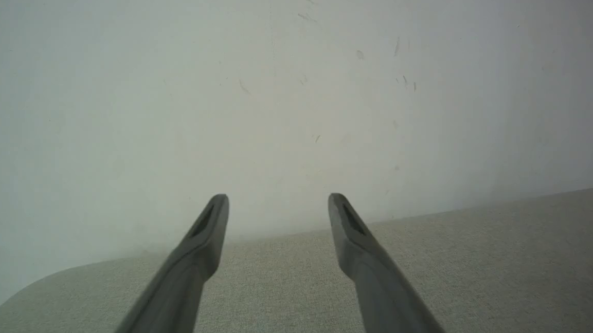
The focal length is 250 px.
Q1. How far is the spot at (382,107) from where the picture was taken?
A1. 0.460 m.

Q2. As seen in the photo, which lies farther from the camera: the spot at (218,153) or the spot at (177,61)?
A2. The spot at (218,153), I'd say.

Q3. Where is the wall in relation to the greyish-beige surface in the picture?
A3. The wall is behind the greyish-beige surface, rising above its far edge.

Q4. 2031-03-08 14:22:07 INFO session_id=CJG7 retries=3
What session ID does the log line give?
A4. CJG7

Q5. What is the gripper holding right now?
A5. Nothing, it's empty

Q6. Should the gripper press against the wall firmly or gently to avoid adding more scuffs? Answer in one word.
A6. Gently

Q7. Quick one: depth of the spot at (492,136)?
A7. Depth: 0.509 m.

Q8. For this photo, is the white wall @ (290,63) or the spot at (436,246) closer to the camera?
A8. The spot at (436,246) is closer.

